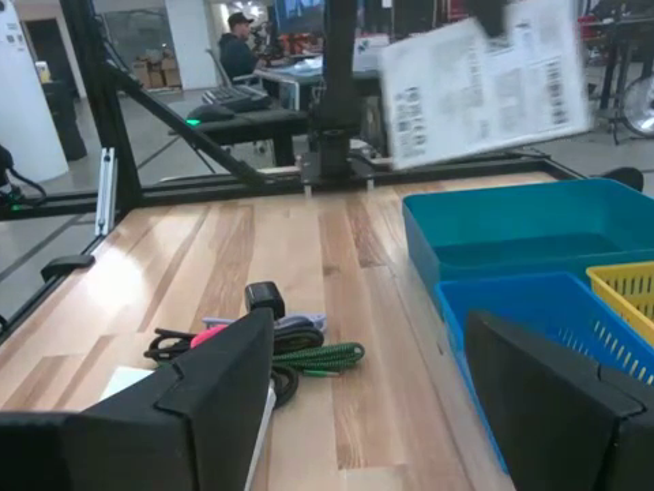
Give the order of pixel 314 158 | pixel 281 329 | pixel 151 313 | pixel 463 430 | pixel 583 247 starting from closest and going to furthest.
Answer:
pixel 463 430 < pixel 281 329 < pixel 151 313 < pixel 583 247 < pixel 314 158

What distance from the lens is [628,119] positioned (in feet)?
11.989

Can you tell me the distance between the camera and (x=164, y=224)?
0.694 metres

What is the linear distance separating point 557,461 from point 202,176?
32.92 inches

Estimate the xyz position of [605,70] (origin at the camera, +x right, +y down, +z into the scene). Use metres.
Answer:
(2.475, -1.556, 3.891)

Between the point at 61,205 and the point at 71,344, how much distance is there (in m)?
0.447

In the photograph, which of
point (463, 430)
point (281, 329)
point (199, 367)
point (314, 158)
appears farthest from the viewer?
point (314, 158)

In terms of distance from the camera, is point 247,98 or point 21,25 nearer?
point 247,98

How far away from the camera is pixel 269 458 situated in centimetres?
29.0

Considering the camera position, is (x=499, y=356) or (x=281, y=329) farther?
(x=281, y=329)

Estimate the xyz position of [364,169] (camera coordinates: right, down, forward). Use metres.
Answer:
(0.068, -0.136, 0.802)

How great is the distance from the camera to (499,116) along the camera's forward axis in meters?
0.270

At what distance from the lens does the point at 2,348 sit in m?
0.425

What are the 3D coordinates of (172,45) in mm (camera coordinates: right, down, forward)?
(-1324, -1708, 3788)

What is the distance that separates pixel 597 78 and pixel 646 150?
2.764 ft

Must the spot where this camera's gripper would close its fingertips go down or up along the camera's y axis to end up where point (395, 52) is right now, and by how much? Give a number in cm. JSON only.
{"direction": "up", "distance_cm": 14.6}

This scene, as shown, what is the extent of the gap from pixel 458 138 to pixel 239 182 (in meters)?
0.577

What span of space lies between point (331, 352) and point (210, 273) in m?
0.231

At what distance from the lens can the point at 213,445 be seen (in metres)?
0.067

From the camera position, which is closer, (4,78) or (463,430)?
(463,430)

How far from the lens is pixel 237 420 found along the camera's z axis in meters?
0.078

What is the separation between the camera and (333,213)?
2.228 ft

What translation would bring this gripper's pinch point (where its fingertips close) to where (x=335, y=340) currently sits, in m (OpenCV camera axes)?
(-0.003, 0.066, 0.290)

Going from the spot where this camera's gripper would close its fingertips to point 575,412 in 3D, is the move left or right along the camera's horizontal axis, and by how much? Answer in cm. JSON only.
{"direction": "right", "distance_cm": 2.6}

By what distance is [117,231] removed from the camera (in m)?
0.685

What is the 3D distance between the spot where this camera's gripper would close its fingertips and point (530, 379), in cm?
4.0

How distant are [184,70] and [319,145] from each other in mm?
3567
